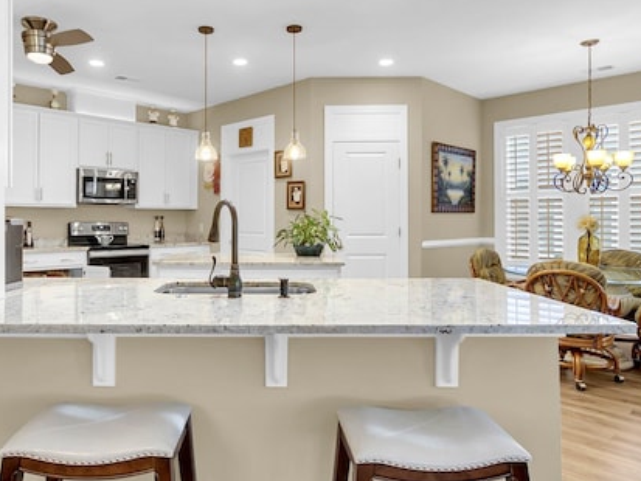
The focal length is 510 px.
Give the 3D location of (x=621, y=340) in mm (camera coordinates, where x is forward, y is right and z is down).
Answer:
(4861, 2609, 861)

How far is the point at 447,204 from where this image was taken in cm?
576

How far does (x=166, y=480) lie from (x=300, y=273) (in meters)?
2.49

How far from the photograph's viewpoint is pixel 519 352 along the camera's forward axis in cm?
190

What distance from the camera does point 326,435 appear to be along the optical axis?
1854 millimetres

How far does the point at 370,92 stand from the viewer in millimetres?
5129

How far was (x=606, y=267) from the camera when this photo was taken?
191 inches

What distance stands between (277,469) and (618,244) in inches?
192

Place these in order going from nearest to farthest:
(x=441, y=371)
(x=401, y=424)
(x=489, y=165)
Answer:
(x=401, y=424)
(x=441, y=371)
(x=489, y=165)

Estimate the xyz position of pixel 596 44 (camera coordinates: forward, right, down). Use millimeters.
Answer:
(4361, 2242, -1621)

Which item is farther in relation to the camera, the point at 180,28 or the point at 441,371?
the point at 180,28

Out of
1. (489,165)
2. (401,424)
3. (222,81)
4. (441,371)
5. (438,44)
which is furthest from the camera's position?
(489,165)

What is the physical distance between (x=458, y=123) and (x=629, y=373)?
9.71 feet

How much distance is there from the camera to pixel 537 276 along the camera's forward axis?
3762 millimetres

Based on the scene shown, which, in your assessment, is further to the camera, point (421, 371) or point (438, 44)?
point (438, 44)

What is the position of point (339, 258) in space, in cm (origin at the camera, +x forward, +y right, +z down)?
(409, 13, 13)

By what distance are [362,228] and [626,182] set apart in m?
2.67

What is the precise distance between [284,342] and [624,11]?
3.51 metres

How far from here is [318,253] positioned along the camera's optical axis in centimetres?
416

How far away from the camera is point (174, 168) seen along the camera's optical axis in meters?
6.02

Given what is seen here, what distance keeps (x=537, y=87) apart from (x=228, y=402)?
5.35m

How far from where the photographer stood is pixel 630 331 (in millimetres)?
1497

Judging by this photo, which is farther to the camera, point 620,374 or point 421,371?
point 620,374
